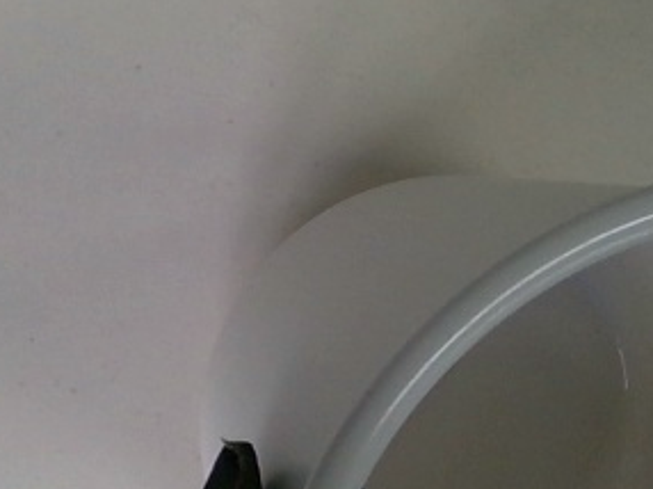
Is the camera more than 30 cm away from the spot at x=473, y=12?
No
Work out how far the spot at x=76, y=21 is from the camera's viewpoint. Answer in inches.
~6.6 in
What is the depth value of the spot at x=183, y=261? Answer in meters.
~0.170 m
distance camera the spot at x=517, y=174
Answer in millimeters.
~183 mm
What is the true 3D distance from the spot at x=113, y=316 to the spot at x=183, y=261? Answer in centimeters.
~1.7 cm
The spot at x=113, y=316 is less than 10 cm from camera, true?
No
